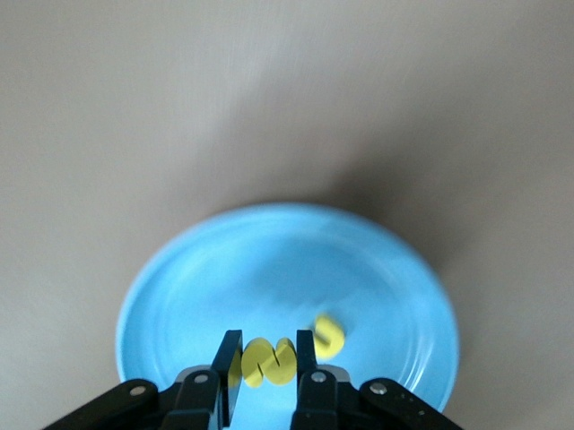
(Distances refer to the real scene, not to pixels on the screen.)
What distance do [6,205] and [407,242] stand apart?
232mm

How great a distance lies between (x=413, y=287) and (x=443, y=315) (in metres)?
0.024

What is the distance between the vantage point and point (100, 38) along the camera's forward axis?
172 millimetres

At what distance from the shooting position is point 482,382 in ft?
0.758

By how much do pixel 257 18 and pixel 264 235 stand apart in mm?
109

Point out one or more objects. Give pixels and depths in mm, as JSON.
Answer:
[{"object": "blue plate", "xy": [198, 279], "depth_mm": 202}]

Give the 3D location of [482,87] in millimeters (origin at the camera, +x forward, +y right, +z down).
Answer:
(177, 99, -68)

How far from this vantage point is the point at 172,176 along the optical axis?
19.1 centimetres

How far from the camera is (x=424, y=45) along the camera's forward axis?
6.75 inches

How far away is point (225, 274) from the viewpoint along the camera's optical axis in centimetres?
20.2

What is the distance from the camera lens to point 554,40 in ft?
0.560

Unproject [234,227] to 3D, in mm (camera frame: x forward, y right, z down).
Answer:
(184, -29, 4)

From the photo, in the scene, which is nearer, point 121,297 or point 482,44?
point 482,44

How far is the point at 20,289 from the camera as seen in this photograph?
0.698ft

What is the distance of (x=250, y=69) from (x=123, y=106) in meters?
0.070

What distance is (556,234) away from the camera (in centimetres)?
20.0

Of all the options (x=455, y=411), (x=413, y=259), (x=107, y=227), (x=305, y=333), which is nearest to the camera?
(x=305, y=333)

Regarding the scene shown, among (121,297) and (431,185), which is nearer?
(431,185)
